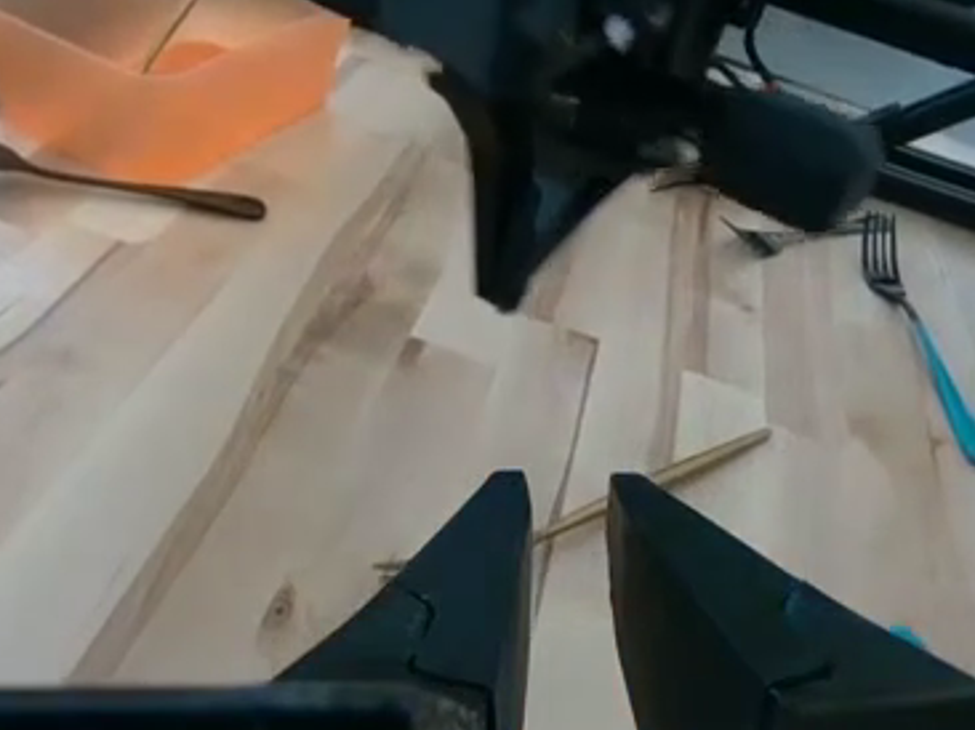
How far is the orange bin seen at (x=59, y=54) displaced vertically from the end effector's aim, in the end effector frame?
Up: 5.2 centimeters
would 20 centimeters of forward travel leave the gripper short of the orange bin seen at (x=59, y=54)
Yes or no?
Yes
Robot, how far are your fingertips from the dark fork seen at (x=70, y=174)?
40.9 centimeters
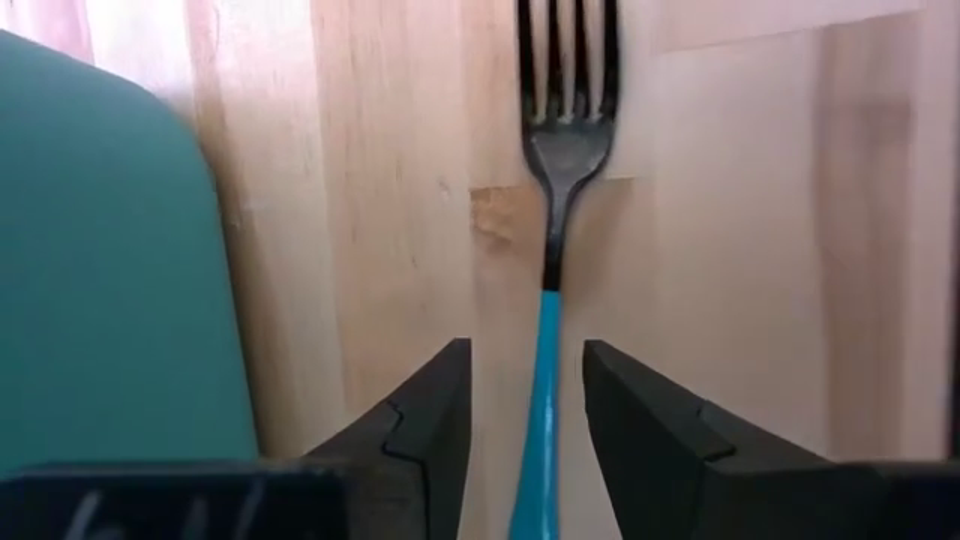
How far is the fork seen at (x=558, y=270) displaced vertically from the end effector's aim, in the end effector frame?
Up: 1.6 centimeters
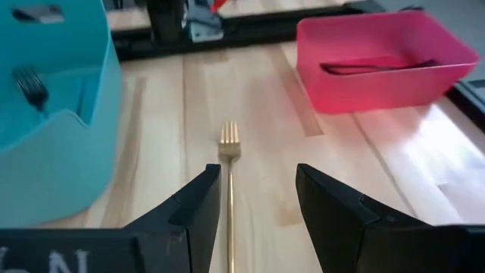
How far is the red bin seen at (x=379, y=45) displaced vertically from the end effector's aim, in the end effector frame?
Up: 5.1 centimeters
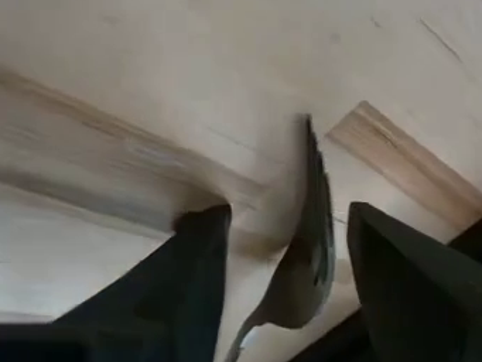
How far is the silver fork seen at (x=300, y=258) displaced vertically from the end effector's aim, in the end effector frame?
Down: 0.7 centimeters
